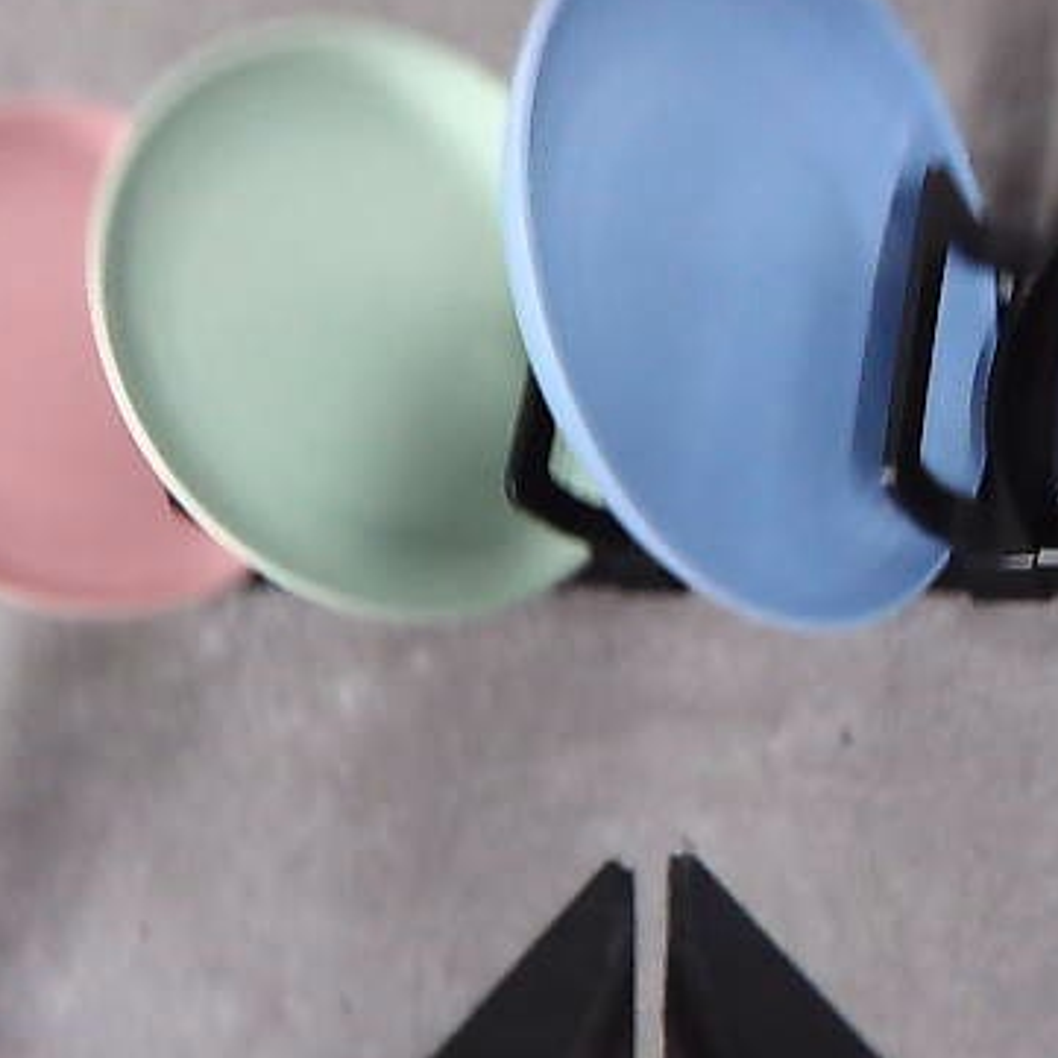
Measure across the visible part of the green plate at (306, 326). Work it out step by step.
Physical span ≈ 18.2 cm
Opposite edges: (267, 29), (371, 615)
Apparent span = √((371 - 267)² + (615 - 29)²) = 595 px
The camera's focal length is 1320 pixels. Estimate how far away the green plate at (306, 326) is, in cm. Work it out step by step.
Depth = focal length · physical span / apparent span = 1320 · 18.2 / 595 = 40.4 cm
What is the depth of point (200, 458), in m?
0.39
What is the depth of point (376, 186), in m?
0.45
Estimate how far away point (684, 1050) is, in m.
0.10
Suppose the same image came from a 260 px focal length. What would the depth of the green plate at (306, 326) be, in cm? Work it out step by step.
Depth = focal length · physical span / apparent span = 260 · 18.2 / 595 = 8.0 cm
